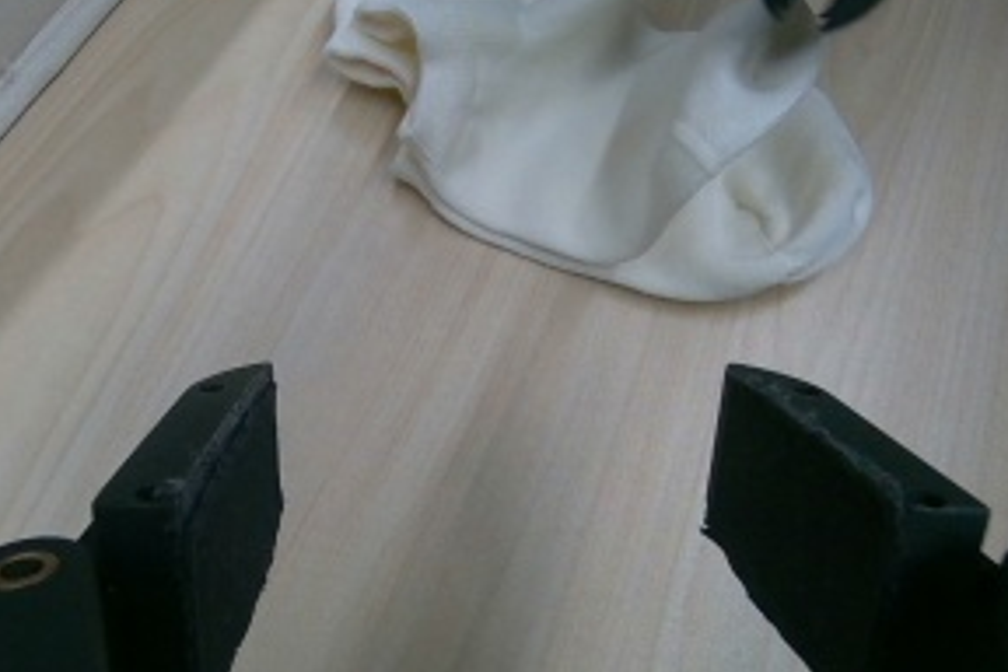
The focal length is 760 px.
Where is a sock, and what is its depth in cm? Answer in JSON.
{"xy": [600, 141], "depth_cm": 21.3}
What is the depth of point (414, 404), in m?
0.180
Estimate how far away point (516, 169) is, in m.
0.207
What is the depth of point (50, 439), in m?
0.173
